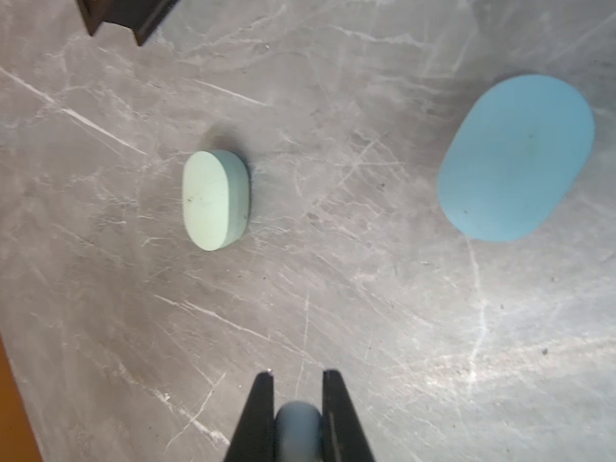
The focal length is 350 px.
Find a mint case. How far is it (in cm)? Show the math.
Pixel: (215, 198)
Opposite edges: (215, 149), (217, 249)
Size in the image = √((217 - 215)² + (249 - 149)²) = 100 px
Physical size ≈ 5.8 cm
Distance from the camera = focal length × physical size / size in the image = 350 × 5.8 / 100 = 20.3 cm
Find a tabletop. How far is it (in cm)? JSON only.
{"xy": [404, 320], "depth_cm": 18.2}
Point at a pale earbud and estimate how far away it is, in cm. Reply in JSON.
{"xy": [298, 443], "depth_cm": 7.3}
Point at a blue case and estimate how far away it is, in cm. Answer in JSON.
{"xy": [515, 157], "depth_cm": 12.4}
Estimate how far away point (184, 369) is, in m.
0.293
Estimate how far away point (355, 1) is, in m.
0.171
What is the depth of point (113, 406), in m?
0.372
